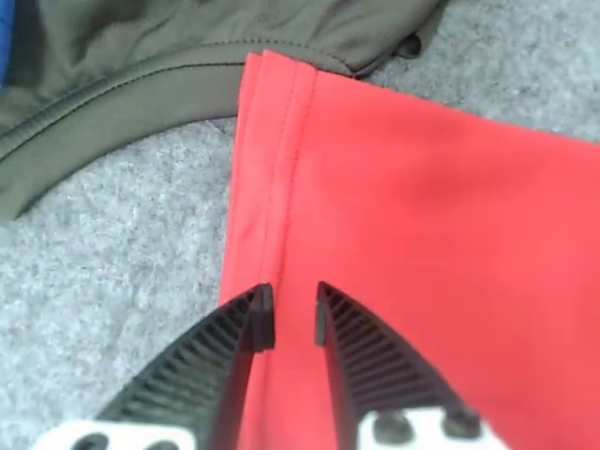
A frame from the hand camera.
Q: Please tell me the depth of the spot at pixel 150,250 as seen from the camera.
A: Roughly 5.9 in from the viewpoint.
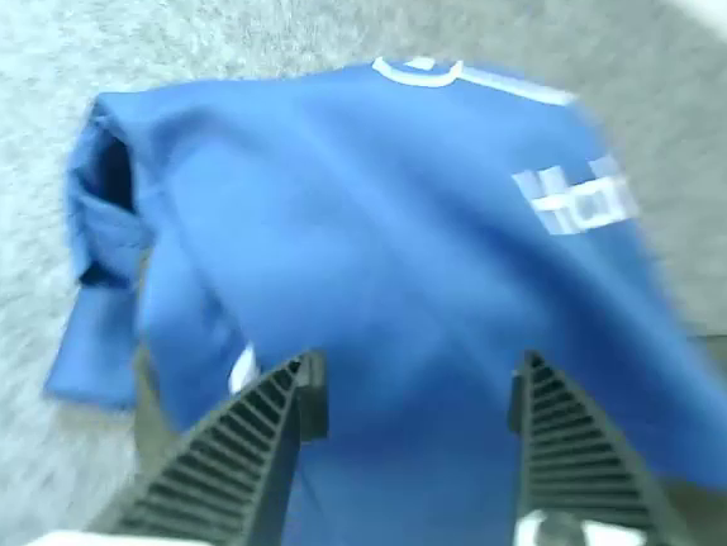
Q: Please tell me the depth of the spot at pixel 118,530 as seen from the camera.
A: Roughly 3.1 in from the viewpoint.
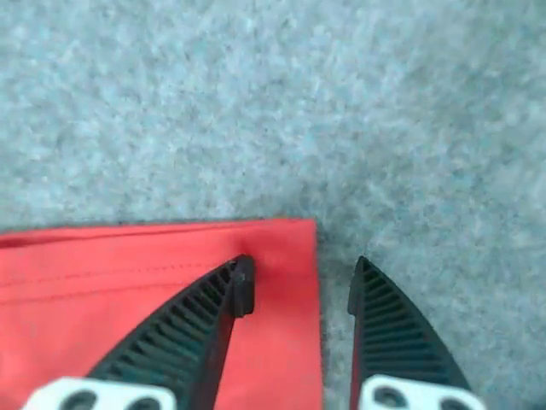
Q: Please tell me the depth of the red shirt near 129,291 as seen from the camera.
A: Roughly 5.3 in from the viewpoint.
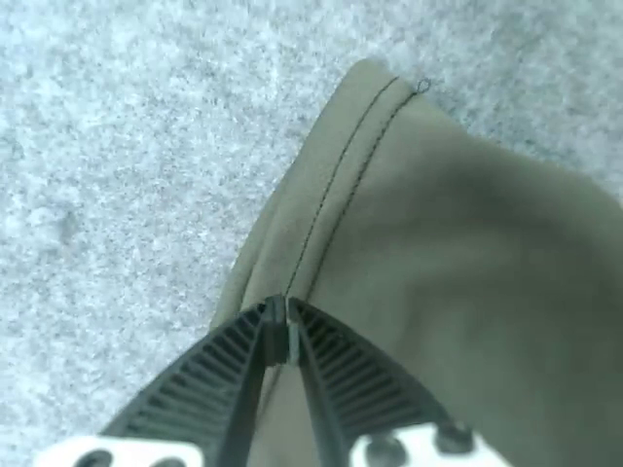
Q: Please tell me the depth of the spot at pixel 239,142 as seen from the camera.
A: Roughly 5.8 in from the viewpoint.
